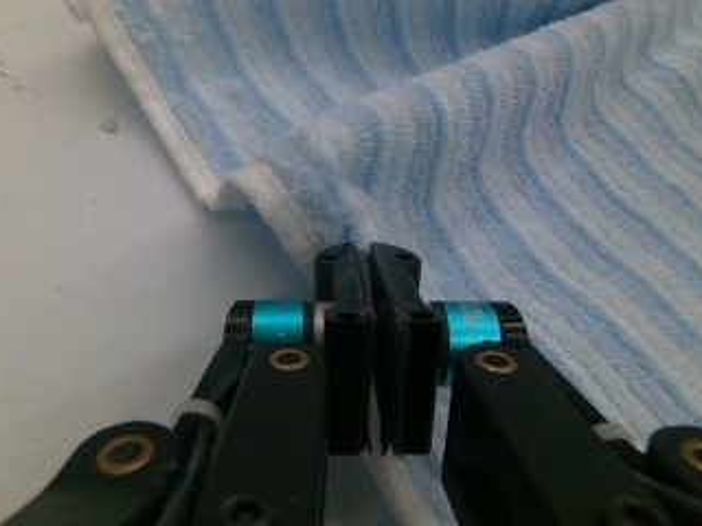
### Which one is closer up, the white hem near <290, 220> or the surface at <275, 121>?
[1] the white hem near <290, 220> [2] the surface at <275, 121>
1

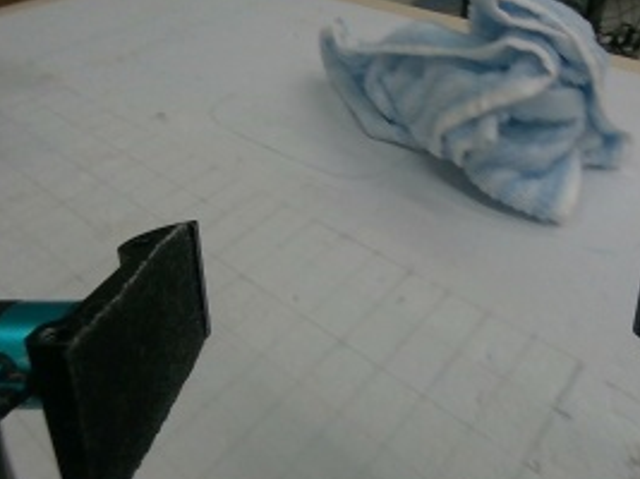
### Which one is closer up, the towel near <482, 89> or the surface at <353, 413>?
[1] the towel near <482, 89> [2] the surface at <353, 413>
2

